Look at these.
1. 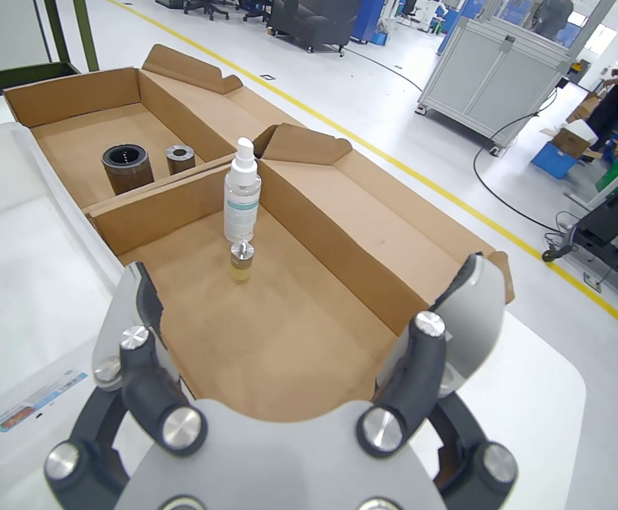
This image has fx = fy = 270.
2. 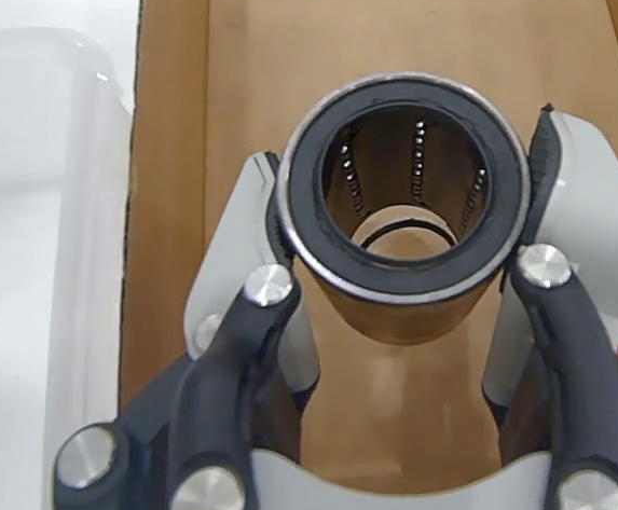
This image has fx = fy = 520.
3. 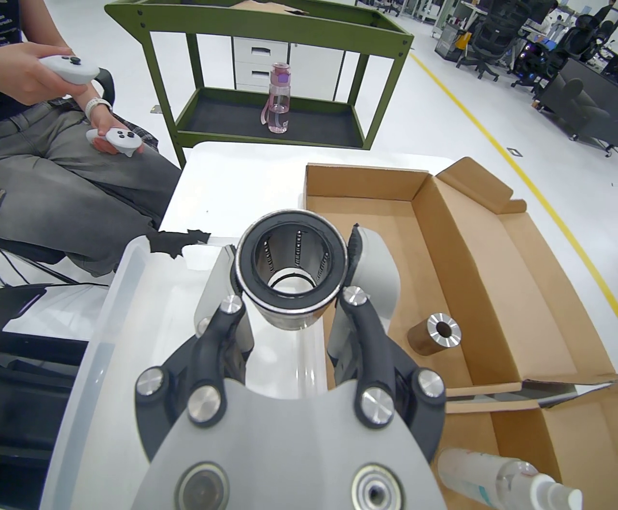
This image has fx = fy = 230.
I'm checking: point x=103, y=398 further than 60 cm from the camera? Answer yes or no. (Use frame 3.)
No.
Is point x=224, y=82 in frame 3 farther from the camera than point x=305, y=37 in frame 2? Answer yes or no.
Yes.
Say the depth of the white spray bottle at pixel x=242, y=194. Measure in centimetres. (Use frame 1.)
28.4 cm.
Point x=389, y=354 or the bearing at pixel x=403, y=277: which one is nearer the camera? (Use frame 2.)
The bearing at pixel x=403, y=277.
